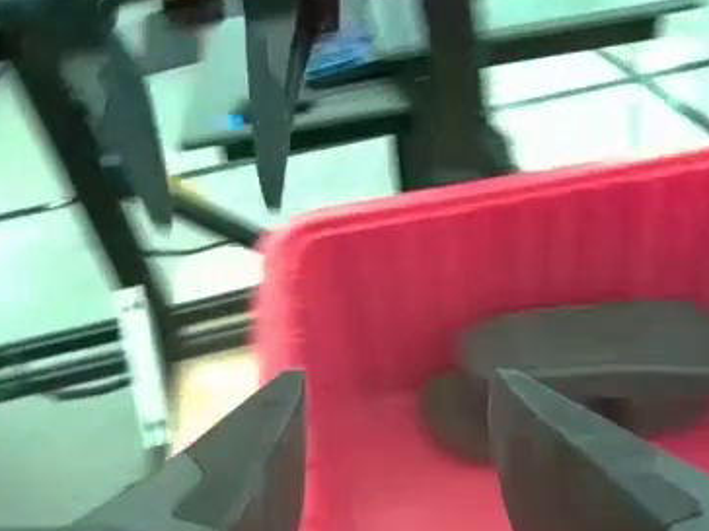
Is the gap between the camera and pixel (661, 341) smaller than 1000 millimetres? yep
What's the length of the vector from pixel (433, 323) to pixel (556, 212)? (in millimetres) 129
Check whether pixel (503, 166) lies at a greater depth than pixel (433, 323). yep
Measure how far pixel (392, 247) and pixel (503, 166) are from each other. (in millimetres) 200
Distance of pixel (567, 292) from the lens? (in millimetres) 517
